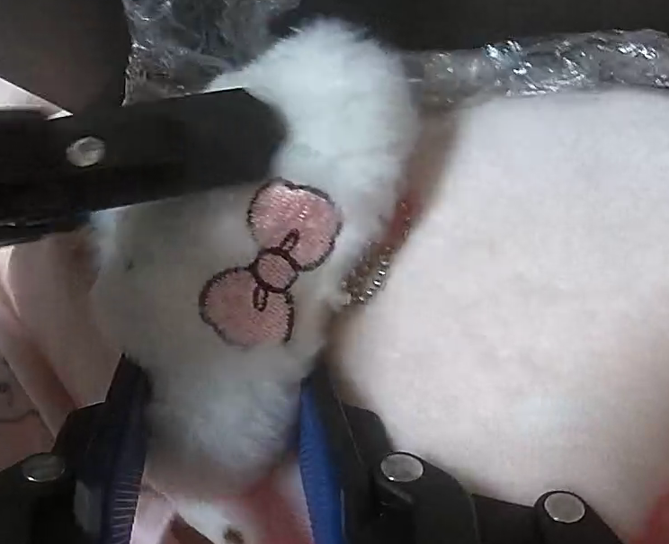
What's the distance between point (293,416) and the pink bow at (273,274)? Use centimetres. 3.0
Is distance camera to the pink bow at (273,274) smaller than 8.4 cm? Nope
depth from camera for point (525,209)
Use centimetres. 11.2
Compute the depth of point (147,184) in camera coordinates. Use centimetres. 9.9
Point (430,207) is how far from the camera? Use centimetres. 11.8
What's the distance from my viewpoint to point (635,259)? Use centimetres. 9.9
